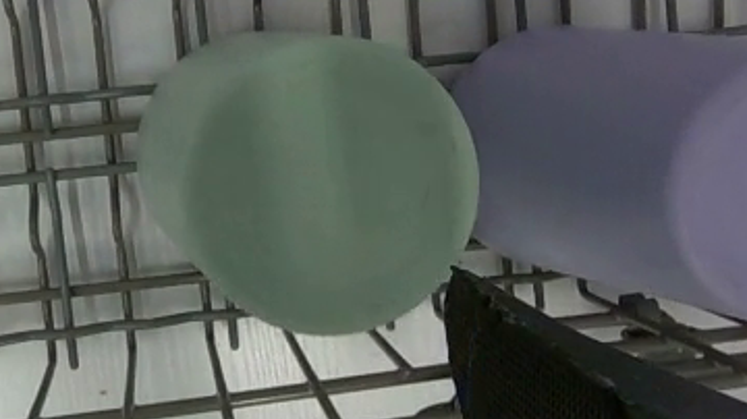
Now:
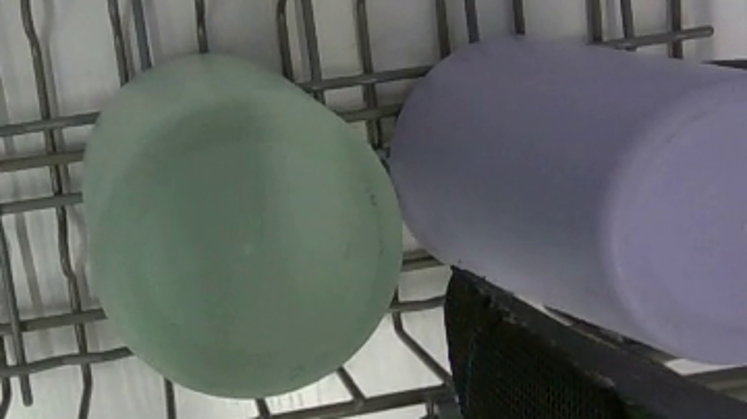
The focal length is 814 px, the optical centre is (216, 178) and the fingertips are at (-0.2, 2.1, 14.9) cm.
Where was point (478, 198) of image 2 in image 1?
[533, 173]
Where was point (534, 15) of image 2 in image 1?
[580, 7]
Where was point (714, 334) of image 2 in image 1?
out of view
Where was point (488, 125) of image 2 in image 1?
[544, 100]
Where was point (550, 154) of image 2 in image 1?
[612, 123]
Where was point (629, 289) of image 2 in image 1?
[694, 255]
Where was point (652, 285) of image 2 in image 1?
[718, 250]
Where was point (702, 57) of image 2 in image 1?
out of view
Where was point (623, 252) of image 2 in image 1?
[688, 218]
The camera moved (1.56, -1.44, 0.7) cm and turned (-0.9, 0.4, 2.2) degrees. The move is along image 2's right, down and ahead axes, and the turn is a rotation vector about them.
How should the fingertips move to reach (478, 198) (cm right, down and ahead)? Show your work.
In image 1: (533, 173)
Lens distortion: small
Corrected for the turn = (533, 173) rotated by (0.9, -0.4, -2.2) degrees = (526, 148)
Disparity in y = 148 - 198 = -50 px
Pixels from centre = 148 - 178 = -30 px
Depth = (focal length * move down - pixels from centre * move ahead) / disparity = (814 * (-1.44) - (-30) * 0.7) / (-50) = (-1172.16 - (-21)) / (-50) = -1151.16 / (-50) = 23.0 cm
Right of the camera = (x - centre x) * depth / focal length = (478 - 216) * 23.0 / 814 = 7.4 cm
Down from the camera = (y - centre y) * depth / focal length = (198 - 178) * 23.0 / 814 = 0.6 cm
Offset = (right, down, depth) - fingertips = (7.4, 0.6, 23.0) - (-0.2, 2.1, 14.9) = (7.6, -1.5, 8.1) cm
Is that point where the fingertips would close? no
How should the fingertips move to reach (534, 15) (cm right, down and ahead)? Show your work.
In image 1: (580, 7)
Lens distortion: small
Corrected for the turn = (580, 7) rotated by (0.9, -0.4, -2.2) degrees = (567, -20)
Disparity in y = -20 - 15 = -35 px
Pixels from centre = -20 - 178 = -198 px
Depth = (focal length * move down - pixels from centre * move ahead) / disparity = (814 * (-1.44) - (-198) * 0.7) / (-35) = (-1172.16 - (-138.6)) / (-35) = -1033.56 / (-35) = 29.5 cm
Right of the camera = (x - centre x) * depth / focal length = (534 - 216) * 29.5 / 814 = 11.5 cm
Down from the camera = (y - centre y) * depth / focal length = (15 - 178) * 29.5 / 814 = -5.9 cm
Offset = (right, down, depth) - fingertips = (11.5, -5.9, 29.5) - (-0.2, 2.1, 14.9) = (11.7, -8.0, 14.6) cm
Is that point where the fingertips would close? no
